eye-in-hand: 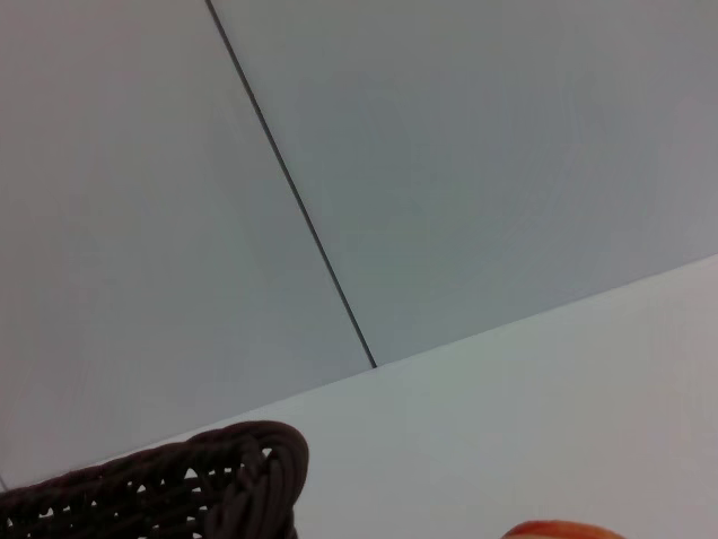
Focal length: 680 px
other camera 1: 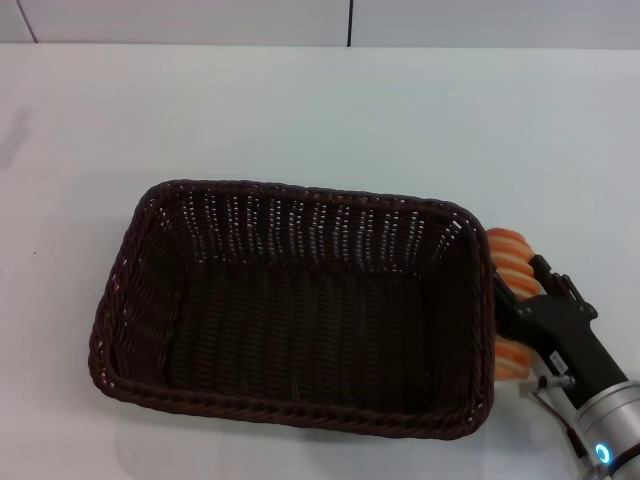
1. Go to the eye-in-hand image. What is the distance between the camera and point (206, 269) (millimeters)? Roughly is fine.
524 mm.
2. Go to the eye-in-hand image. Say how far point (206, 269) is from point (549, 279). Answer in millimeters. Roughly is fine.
266 mm.
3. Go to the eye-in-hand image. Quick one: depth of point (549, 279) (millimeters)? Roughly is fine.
535 mm.
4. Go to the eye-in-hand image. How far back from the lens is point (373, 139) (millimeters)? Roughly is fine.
479 mm.
